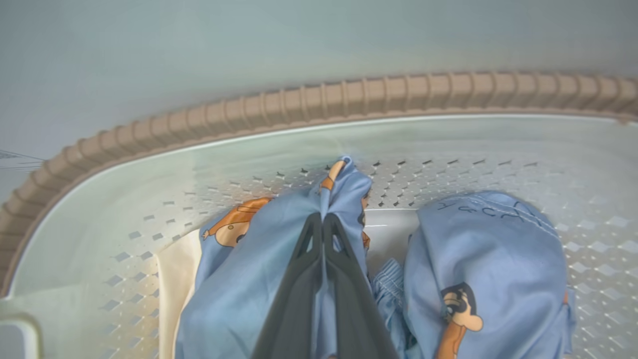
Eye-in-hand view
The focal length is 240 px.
the spot at pixel (87, 231) or the clothes seen at (486, 249) farther away: clothes seen at (486, 249)
the spot at pixel (552, 286) range from camera (millimetres): 120
range the clothes seen at (486, 249) to the spot at pixel (505, 308) (millimetres): 31
the spot at pixel (446, 280) distance from viewpoint (millimetres): 138
measured depth of the spot at pixel (91, 253) (millimetres): 118
